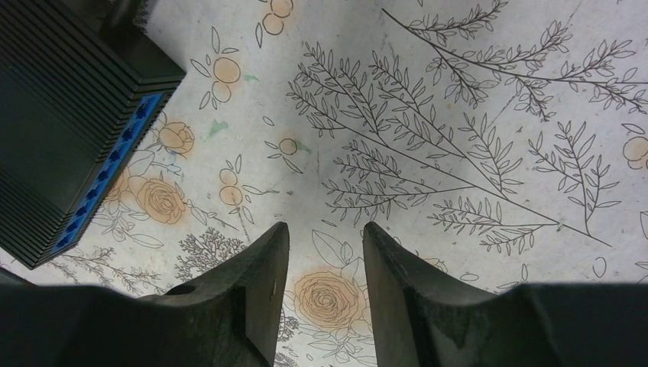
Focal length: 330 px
Q: Camera distance of pixel (576,42)?
A: 118 mm
Q: How distant is pixel (576,42) from pixel (77,47)?
A: 186 mm
Q: Is pixel (331,299) more in the foreground than pixel (377,25)?
A: no
Q: Please tell me whether pixel (468,274) or pixel (355,63) is farther from the camera.
A: pixel (468,274)
Q: Along the viewing direction, how far away is pixel (593,207)?
A: 138 mm
